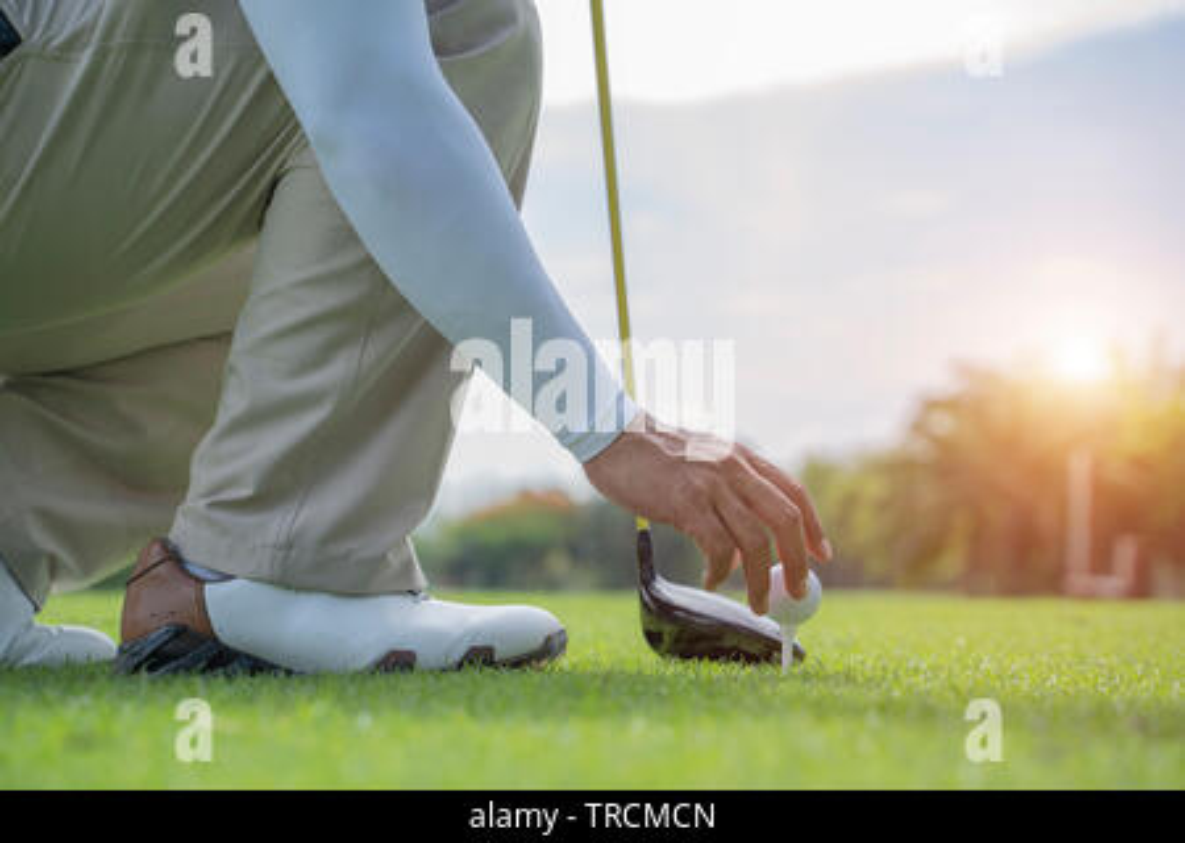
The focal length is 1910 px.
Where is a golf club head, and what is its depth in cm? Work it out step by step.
Position in the image: (701, 620)
Endpoints: (638, 586), (801, 659)
Apparent size = √((801 - 638)² + (659 - 586)²) = 179 px
Physical size ≈ 12.5 cm
Distance = focal length · physical size / apparent size = 1910 · 12.5 / 179 = 133.4 cm
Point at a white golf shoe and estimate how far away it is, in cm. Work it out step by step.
Position in the image: (312, 625)
Endpoints: (127, 615), (564, 641)
Apparent size = √((564 - 127)² + (641 - 615)²) = 438 px
Physical size ≈ 27.8 cm
Distance = focal length · physical size / apparent size = 1910 · 27.8 / 438 = 121.2 cm
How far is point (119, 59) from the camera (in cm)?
120.4
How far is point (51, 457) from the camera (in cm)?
139.9
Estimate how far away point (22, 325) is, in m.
1.327
